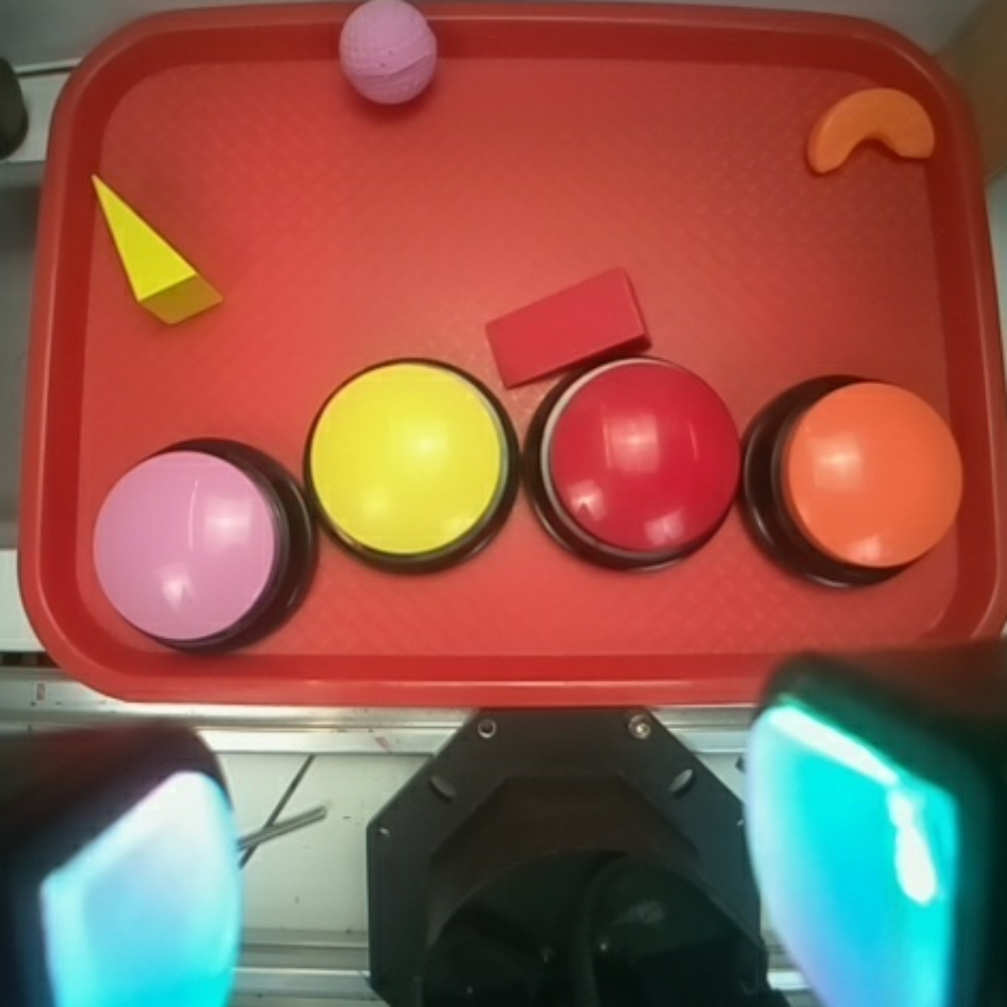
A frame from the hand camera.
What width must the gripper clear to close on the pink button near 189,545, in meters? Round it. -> 0.07
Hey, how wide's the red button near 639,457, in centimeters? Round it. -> 8
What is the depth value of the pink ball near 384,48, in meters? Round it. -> 0.27
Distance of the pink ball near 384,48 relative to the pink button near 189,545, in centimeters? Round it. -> 21
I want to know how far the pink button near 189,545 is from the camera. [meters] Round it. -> 0.25
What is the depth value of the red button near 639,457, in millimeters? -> 260
